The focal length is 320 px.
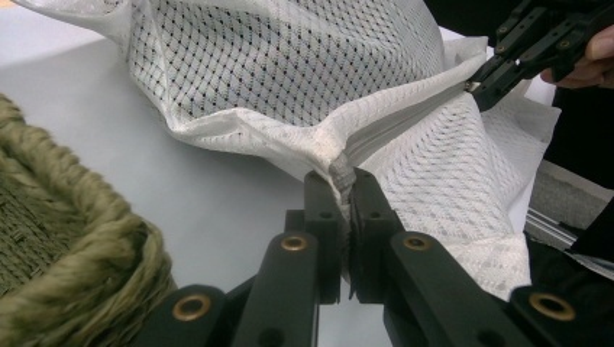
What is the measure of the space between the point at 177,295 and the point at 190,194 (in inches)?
6.02

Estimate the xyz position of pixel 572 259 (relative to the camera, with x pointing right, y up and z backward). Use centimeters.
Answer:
(27.1, -8.8, -31.8)

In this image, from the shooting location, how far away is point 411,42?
236 millimetres

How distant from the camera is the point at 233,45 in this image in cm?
19.8

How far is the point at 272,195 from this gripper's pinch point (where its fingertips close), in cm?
10.4

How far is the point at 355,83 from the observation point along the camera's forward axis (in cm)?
21.7

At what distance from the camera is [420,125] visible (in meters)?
0.203

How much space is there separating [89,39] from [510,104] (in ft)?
1.361

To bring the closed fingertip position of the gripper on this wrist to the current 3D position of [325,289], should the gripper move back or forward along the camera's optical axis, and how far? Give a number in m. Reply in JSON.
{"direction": "back", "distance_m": 0.034}

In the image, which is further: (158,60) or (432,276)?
(158,60)

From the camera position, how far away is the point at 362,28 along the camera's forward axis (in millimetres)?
213

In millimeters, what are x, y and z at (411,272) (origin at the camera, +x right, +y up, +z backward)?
(21, -20, -62)

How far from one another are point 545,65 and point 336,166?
8.29 inches

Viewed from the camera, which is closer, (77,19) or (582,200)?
(77,19)

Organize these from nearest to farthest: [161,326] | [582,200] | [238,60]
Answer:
1. [161,326]
2. [238,60]
3. [582,200]

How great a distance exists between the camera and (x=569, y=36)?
211 mm

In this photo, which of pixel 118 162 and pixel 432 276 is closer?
pixel 432 276

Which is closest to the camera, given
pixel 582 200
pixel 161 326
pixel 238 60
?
pixel 161 326

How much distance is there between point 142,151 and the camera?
8.63 inches

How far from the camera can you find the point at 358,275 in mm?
82

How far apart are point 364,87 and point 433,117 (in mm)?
51

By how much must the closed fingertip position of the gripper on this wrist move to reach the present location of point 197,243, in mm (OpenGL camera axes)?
(-72, -33, -67)

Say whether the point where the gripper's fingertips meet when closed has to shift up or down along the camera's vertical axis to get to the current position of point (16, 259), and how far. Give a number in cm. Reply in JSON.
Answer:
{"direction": "down", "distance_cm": 3.4}

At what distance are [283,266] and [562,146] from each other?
5.053 ft

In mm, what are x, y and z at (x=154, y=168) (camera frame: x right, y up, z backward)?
(-103, 4, -211)

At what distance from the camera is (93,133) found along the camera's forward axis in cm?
22.2

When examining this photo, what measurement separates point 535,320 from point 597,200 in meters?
1.724
